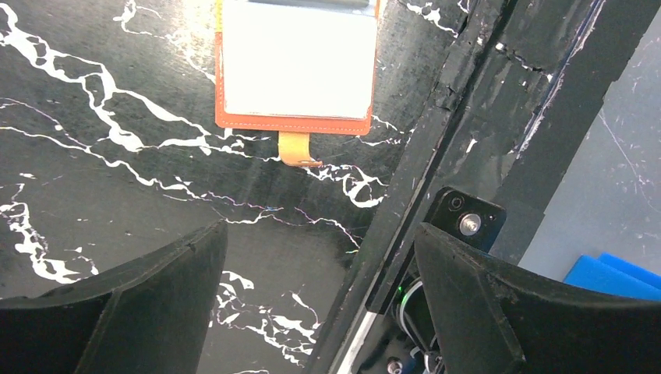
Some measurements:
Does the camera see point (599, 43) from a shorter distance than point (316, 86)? no
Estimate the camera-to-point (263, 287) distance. 26.7 centimetres
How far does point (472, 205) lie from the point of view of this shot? 28.9 centimetres
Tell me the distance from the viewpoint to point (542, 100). 27.3 centimetres
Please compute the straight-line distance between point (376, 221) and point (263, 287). 10.5 centimetres
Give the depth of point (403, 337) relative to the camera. 31.2 centimetres
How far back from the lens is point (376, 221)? 27.3 centimetres
